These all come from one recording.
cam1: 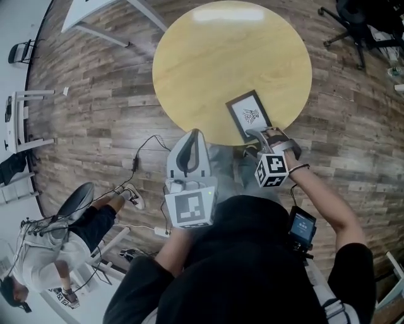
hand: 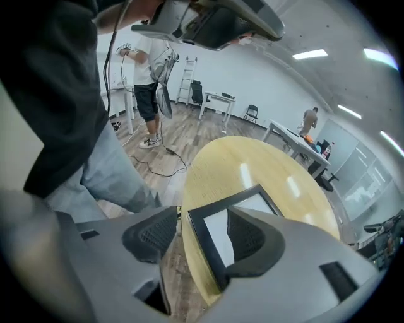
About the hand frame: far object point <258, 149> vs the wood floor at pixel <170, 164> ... The wood floor at pixel <170, 164>.
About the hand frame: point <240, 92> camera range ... 3.24 metres.
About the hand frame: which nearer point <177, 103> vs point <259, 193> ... Point <259, 193>.
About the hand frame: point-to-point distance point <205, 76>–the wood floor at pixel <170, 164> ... 3.89 metres.
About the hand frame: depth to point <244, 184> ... 0.20 metres.
